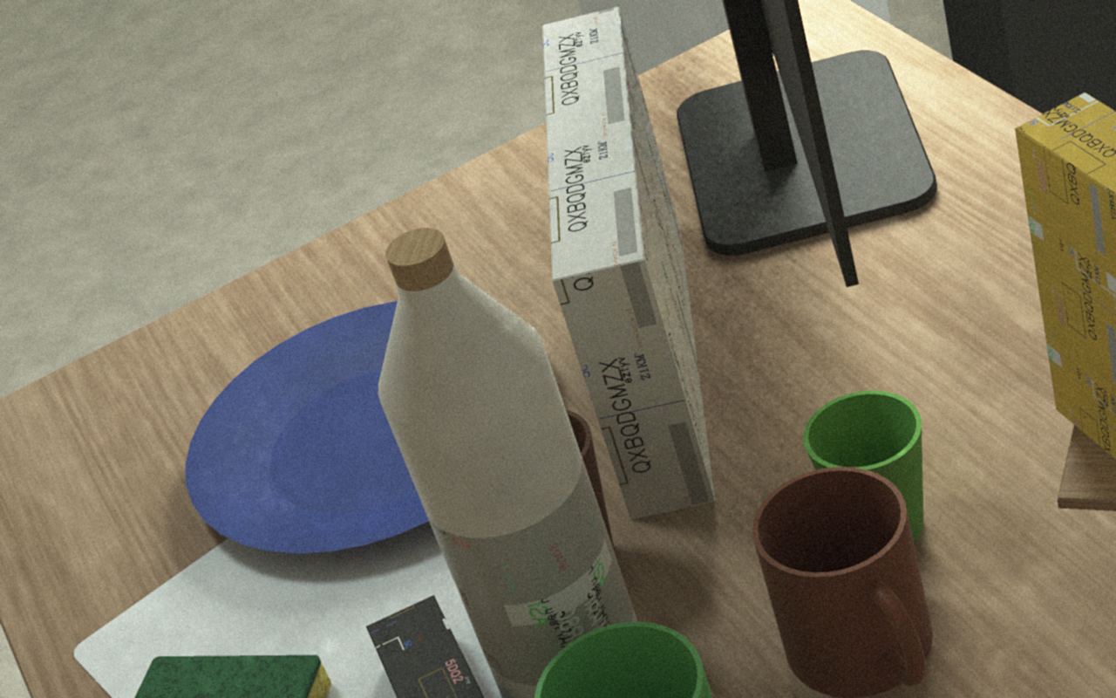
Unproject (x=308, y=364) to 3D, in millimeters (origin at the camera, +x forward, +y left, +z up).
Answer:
(1461, 179, -11)

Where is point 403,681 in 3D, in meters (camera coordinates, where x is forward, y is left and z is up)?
(1.155, 0.088, -0.188)

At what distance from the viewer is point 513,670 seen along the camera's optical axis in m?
1.120

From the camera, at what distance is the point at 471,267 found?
5.010ft

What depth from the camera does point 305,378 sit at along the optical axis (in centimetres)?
145.4

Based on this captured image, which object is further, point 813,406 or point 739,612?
point 813,406

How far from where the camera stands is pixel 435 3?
3682 millimetres

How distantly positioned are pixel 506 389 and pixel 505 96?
2.395 metres

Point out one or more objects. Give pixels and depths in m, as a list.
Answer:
- mug (854, 605): 1.066 m
- monitor (767, 156): 1.498 m

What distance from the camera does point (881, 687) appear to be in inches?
43.51

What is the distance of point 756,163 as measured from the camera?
1.518 metres

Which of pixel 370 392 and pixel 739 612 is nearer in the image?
pixel 739 612

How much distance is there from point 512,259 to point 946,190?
1.055ft

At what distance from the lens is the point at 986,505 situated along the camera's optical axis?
3.926ft

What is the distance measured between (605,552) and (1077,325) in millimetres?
275

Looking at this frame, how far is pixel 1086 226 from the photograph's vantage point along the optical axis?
97.8 cm

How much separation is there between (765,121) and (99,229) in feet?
6.868

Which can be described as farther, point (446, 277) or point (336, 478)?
point (336, 478)
